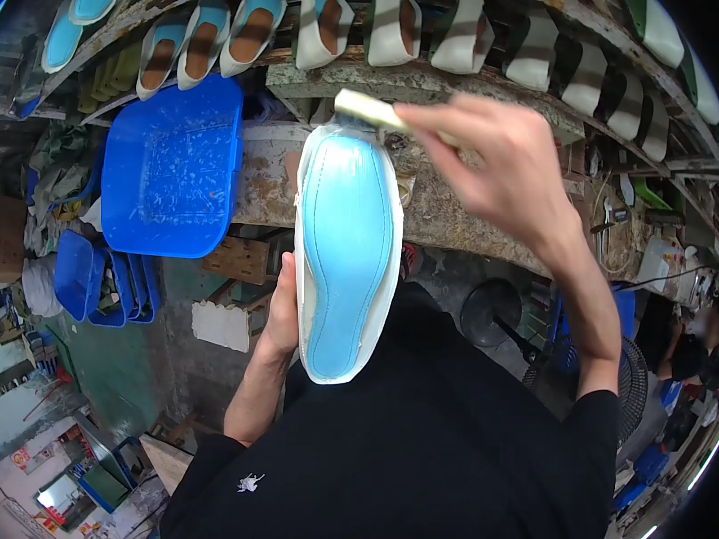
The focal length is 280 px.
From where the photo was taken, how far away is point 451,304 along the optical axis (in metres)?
1.508

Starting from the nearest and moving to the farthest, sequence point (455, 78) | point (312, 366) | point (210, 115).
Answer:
point (312, 366)
point (455, 78)
point (210, 115)

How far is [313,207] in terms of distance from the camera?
8.32 inches

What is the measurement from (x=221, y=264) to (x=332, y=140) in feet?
3.462

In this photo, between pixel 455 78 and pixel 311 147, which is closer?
pixel 311 147

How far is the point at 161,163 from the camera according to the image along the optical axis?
29.34 inches

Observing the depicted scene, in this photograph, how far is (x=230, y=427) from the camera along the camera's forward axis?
344mm

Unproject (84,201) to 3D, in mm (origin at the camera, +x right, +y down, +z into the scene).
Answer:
(-1362, -353, 835)

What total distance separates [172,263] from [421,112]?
6.336ft

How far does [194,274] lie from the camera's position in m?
1.586

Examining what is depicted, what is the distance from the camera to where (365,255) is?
0.770 ft

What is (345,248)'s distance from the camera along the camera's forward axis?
0.227m

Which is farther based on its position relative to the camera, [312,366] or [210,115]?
[210,115]

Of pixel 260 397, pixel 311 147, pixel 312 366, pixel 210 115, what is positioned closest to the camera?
pixel 311 147

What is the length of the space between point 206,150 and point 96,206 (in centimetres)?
74.5

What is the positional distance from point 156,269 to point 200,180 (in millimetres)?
1247

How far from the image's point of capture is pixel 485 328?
145.3 cm

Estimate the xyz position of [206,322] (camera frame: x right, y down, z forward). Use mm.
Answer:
(-701, 245, 1124)

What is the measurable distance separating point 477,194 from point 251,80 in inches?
30.90

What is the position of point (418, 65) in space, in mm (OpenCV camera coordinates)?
(119, -370, 398)

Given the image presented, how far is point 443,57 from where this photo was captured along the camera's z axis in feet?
1.100

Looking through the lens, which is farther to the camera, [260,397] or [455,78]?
[455,78]

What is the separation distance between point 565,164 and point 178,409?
2.946 m
